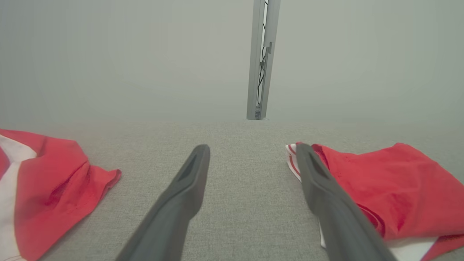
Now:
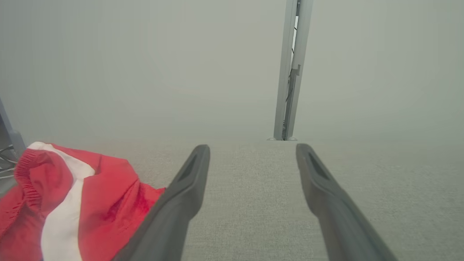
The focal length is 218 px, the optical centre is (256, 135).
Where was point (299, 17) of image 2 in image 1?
out of view
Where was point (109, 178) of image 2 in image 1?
[52, 160]
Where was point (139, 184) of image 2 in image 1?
[88, 167]
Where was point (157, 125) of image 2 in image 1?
[122, 108]
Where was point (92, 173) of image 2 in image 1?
[33, 155]
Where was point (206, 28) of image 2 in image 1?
[169, 0]
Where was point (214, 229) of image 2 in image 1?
hidden
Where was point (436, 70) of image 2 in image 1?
[405, 50]
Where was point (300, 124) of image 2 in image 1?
[273, 105]
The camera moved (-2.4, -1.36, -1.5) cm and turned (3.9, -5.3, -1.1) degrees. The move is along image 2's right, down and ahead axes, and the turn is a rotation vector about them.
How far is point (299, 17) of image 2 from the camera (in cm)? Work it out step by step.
Same point in image 1: out of view, so can't triangulate
Estimated depth ≈ 63.6 cm
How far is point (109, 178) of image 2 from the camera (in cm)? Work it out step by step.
Same point in image 1: (52, 160)
Lens distortion: too large to triangulate
Estimated depth ≈ 27.9 cm
